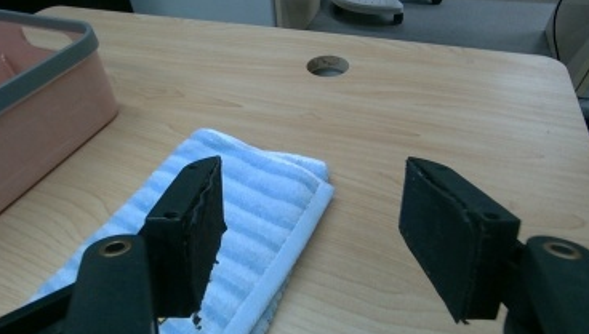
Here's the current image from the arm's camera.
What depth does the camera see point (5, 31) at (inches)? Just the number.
14.2
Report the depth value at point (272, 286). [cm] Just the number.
20.2
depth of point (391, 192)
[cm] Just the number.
26.8
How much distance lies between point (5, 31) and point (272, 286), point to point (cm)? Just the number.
40.5
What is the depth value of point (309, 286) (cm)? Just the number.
21.8
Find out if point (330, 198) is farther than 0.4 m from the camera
No.
